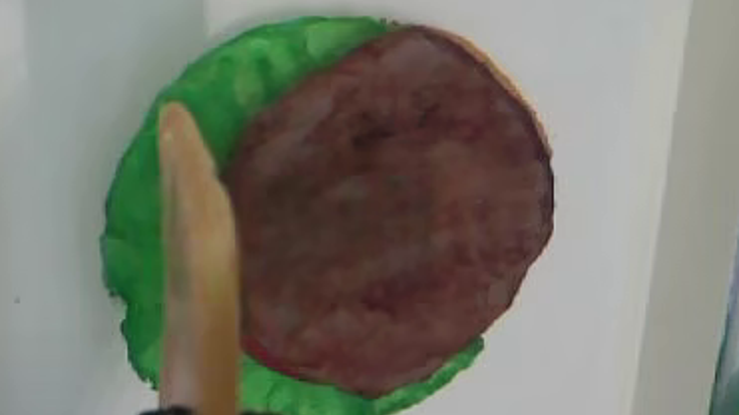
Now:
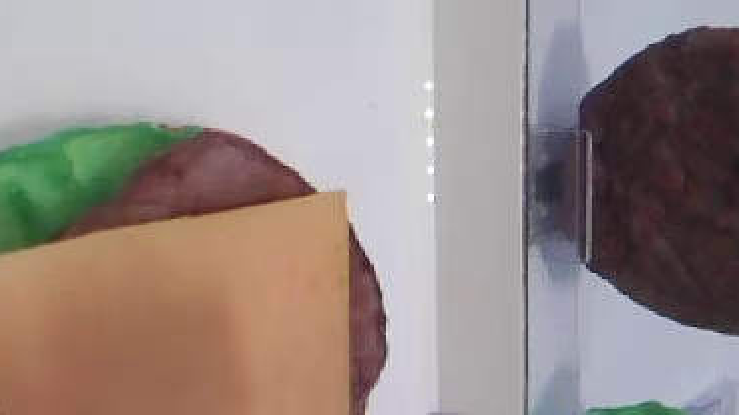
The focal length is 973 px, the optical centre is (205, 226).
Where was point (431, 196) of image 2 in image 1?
[667, 115]
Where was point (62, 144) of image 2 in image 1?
[303, 27]
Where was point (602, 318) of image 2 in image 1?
out of view
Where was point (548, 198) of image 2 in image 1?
out of view
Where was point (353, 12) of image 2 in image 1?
out of view
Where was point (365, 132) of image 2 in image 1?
[603, 48]
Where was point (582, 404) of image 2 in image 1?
out of view
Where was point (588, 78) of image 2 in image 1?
out of view
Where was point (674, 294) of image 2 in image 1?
out of view
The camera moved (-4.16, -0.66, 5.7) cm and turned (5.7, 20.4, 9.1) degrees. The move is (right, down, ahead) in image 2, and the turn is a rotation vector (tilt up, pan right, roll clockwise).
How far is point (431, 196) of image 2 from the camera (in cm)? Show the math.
Match in image 1: (667, 115)
Lens distortion: small
Without the rotation = (667, 115) rotated by (-5.7, -20.4, -9.1) degrees = (276, 180)
Shift in x = 276 - 431 = -155 px
Pixels from centre = 276 - 205 = 71 px
Depth = (focal length * move right - pixels from centre * move ahead) / shift = (973 * (-4.16) - 71 * 5.7) / (-155) = (-4047.68 - 404.7) / (-155) = -4452.38 / (-155) = 28.7 cm
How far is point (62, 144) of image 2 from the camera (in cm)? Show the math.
Match in image 1: (303, 27)
Lens distortion: small
Without the rotation = (303, 27) rotated by (-5.7, -20.4, -9.1) degrees = (-73, 137)
Shift in x = -73 - 62 = -135 px
Pixels from centre = -73 - 205 = -278 px
Depth = (focal length * move right - pixels from centre * move ahead) / shift = (973 * (-4.16) - (-278) * 5.7) / (-135) = (-4047.68 - (-1584.6)) / (-135) = -2463.08 / (-135) = 18.2 cm
